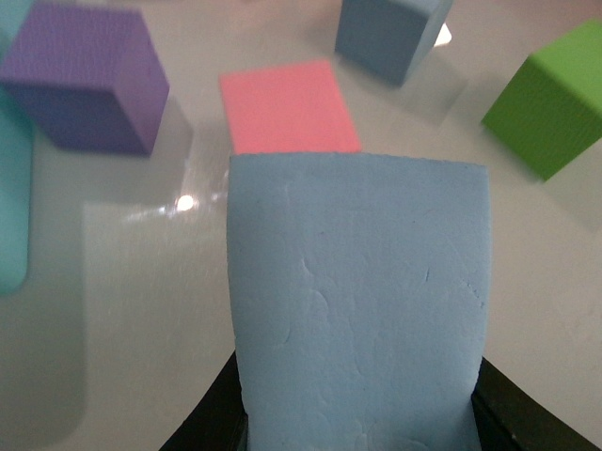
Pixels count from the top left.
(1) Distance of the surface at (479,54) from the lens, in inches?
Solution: 11 inches from the camera.
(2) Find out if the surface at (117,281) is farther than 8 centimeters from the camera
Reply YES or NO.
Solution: YES
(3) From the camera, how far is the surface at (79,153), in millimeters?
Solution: 236 millimeters from the camera.
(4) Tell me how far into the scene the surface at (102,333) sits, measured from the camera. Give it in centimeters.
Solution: Its depth is about 19 centimeters.
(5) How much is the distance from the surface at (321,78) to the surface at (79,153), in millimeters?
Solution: Estimated: 160 millimeters.
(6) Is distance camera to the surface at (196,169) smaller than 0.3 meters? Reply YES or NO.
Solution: YES
